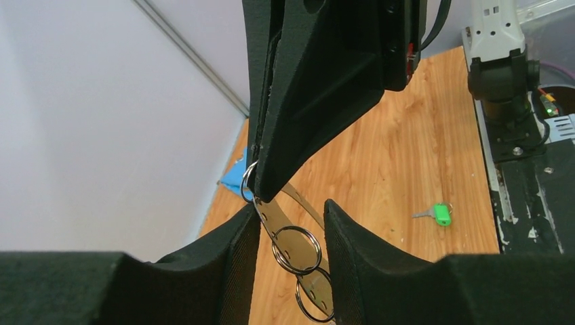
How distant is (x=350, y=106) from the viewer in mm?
143

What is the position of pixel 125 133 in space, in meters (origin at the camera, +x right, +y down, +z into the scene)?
(-0.425, -0.083, 0.741)

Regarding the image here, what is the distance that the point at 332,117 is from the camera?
0.461 ft

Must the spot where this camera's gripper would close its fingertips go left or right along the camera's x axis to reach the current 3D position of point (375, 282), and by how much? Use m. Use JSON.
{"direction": "right", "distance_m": 0.017}

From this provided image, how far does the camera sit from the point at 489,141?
0.52 m

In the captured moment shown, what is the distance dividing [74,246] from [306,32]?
2.408 feet

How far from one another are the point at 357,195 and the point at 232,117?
0.62 metres

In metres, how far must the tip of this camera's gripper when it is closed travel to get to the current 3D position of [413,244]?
0.41

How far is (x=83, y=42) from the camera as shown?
695 millimetres

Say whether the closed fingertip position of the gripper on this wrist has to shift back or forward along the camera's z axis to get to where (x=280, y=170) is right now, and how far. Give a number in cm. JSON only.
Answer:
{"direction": "back", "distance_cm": 2.4}

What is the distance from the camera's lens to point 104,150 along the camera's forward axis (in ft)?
2.27

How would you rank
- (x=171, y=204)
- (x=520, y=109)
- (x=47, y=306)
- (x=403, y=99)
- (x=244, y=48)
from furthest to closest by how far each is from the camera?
(x=244, y=48) → (x=171, y=204) → (x=403, y=99) → (x=520, y=109) → (x=47, y=306)

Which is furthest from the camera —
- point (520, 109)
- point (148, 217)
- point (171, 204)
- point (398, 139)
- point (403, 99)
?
point (171, 204)

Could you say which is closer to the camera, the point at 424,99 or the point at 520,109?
the point at 520,109

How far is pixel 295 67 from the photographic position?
10.5cm

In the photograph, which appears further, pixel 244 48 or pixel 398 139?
pixel 244 48

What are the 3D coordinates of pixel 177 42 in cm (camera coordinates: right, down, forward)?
(-35.8, -38.3, 90.7)

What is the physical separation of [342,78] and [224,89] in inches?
38.15

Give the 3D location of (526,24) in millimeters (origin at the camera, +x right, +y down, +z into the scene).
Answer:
(501, -304, 620)

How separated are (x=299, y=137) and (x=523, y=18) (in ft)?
2.53

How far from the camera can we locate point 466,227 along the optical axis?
0.46m

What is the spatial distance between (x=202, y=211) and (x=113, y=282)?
89.9cm

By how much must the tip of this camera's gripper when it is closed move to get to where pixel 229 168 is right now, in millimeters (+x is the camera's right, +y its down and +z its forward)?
(-204, -10, 801)

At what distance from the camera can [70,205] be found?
0.62 metres

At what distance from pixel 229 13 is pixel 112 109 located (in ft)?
1.32

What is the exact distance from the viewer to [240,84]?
1.02 meters

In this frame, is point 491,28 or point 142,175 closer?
point 491,28
